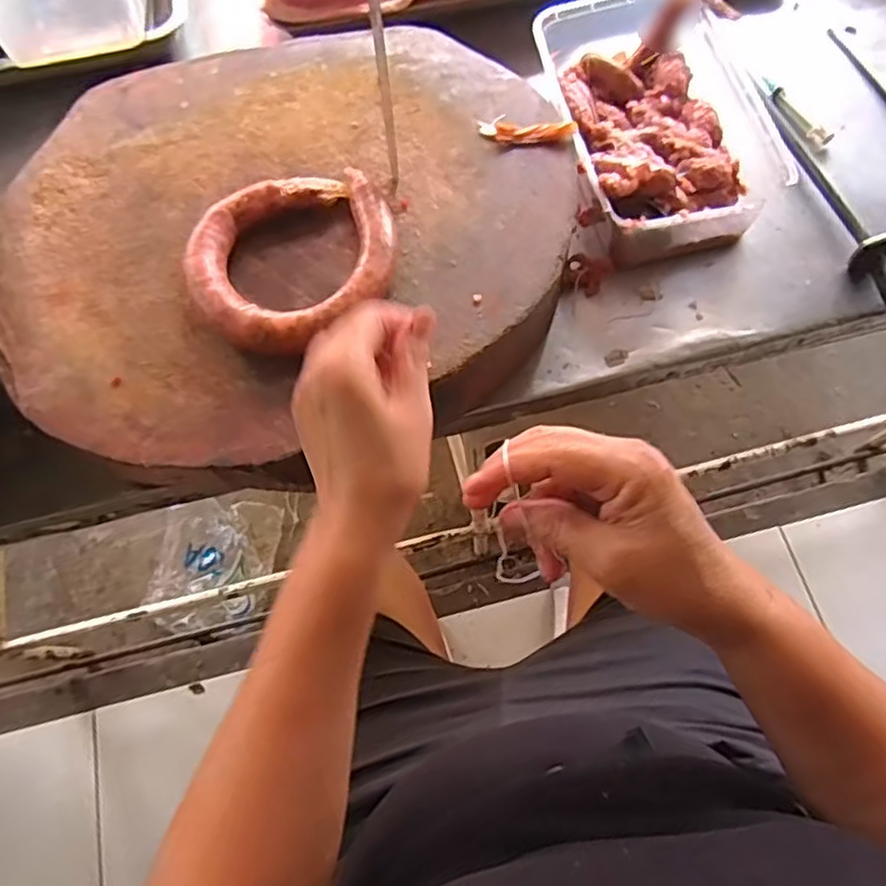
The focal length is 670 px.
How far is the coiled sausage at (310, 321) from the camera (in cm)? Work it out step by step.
Edge pixels: (182, 261), (395, 261)
Physical span ≈ 15.2 cm
Apparent span = 395 − 182 = 213 px
Depth = focal length × physical span / apparent span = 670 × 15.2 / 213 = 47.8 cm
